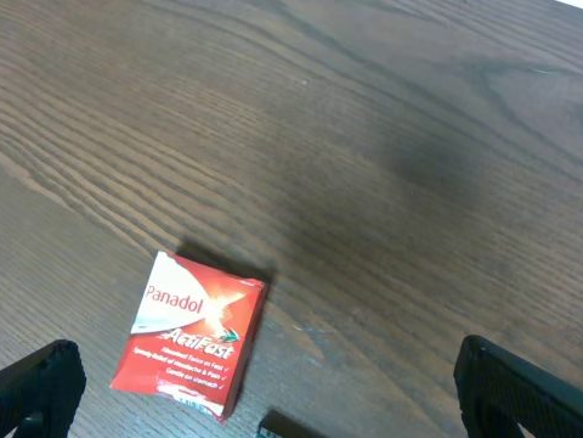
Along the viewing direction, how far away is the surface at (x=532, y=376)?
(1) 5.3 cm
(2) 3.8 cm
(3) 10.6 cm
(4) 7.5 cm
4
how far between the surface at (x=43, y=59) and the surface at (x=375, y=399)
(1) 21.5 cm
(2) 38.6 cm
2
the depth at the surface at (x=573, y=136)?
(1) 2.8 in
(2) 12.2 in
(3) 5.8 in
2
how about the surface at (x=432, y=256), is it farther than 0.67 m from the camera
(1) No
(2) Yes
1
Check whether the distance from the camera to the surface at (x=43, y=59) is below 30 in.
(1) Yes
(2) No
1
